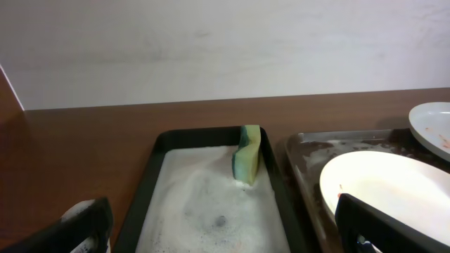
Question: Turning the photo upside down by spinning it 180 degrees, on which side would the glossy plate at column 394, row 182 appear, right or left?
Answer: left

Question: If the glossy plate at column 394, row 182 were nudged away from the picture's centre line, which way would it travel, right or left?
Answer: right

